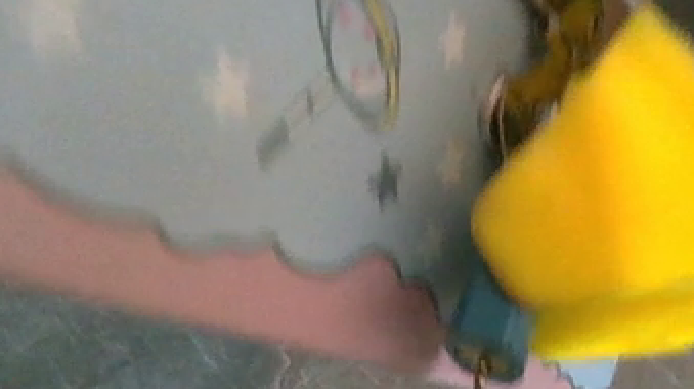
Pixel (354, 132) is 14cm above the work surface.
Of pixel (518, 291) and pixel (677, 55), pixel (677, 55) is higher.
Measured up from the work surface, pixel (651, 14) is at 17cm.
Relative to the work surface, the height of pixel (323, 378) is 0cm.
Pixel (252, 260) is 14cm above the work surface.
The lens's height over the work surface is 20cm.
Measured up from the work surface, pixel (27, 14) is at 15cm.
